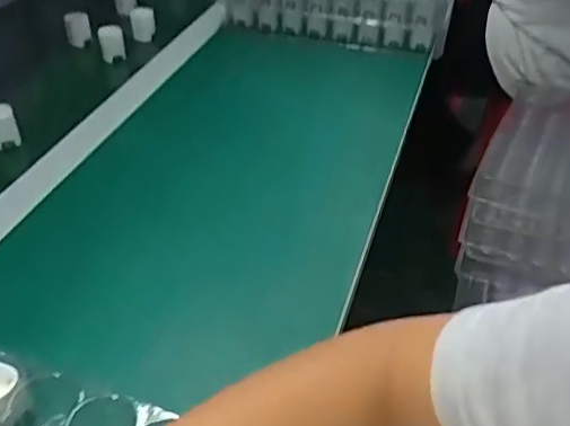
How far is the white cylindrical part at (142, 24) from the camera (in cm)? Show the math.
Edge pixels: (142, 6), (142, 42)
Real size ~ 5.0 cm
Size in pixels = 42 - 6 = 36 px
Focal length ~ 640 px
Depth = focal length * real size / size in pixels = 640 * 5.0 / 36 = 88.9 cm
